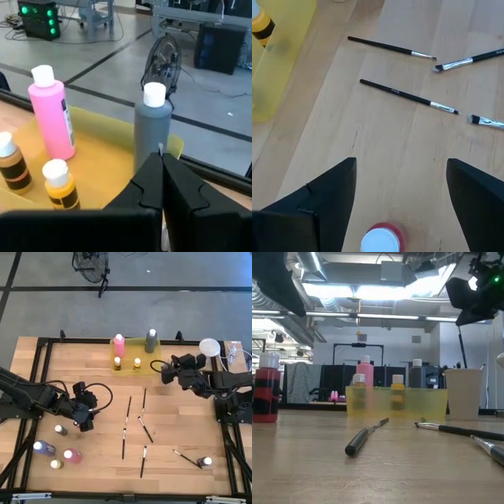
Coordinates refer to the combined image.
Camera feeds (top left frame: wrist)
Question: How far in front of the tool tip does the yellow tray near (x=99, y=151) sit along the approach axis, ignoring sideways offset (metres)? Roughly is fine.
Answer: 0.28 m.

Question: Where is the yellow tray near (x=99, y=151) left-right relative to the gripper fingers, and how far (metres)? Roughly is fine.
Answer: 0.09 m left.

